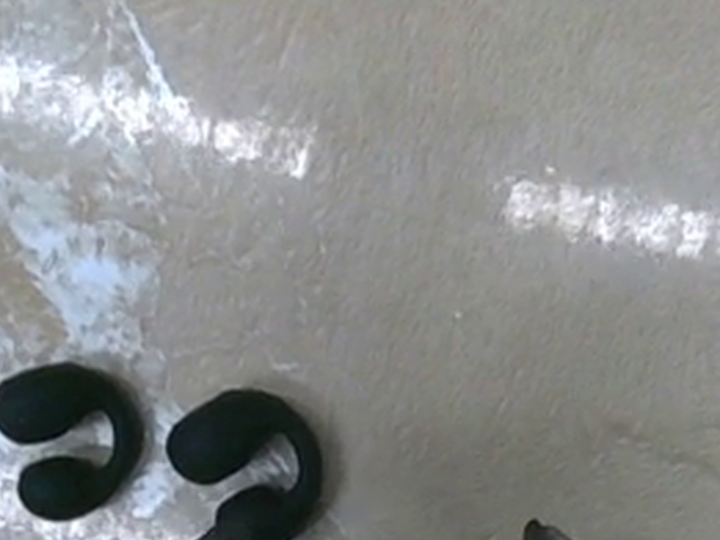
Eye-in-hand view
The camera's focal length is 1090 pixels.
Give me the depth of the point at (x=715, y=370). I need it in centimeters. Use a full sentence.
The point at (x=715, y=370) appears at a camera distance of 16.9 cm.
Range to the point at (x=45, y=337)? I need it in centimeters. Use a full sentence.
Relative to the camera, the point at (x=45, y=337) sits at a depth of 19.2 cm.
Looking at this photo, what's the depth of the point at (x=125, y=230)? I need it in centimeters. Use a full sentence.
Seen from the camera, the point at (x=125, y=230) lies at a depth of 19.0 cm.
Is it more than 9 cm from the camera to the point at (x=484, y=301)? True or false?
True.
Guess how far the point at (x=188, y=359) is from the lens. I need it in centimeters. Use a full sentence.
The point at (x=188, y=359) sits 18.6 cm from the camera.
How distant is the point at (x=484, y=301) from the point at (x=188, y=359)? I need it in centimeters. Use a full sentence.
Measured in 3D, the distance from the point at (x=188, y=359) to the point at (x=484, y=301) is 5.1 cm.
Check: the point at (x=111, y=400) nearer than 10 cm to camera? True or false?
False.
